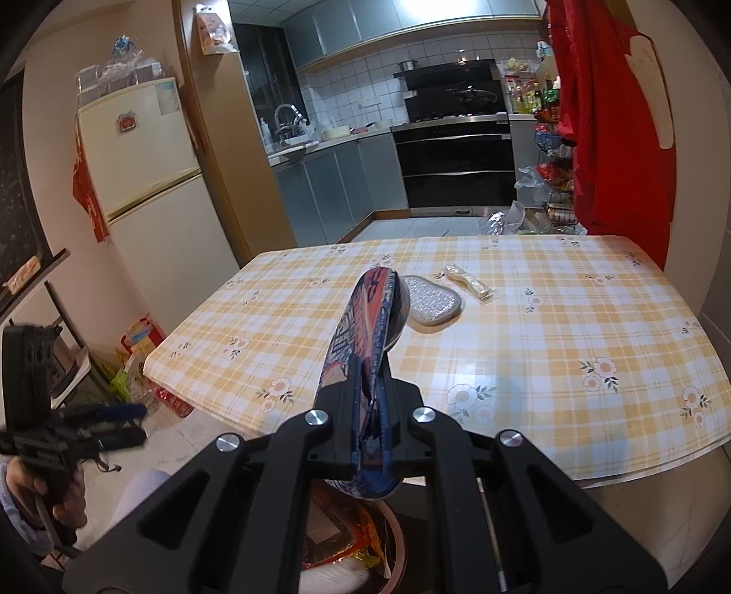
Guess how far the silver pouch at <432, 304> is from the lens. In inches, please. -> ~18.3 inches
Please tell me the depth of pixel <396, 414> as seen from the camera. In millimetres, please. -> ~86 millimetres
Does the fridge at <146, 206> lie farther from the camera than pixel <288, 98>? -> no
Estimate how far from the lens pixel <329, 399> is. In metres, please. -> ~0.093 metres
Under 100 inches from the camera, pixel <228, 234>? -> yes
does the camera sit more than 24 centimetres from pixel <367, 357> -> no
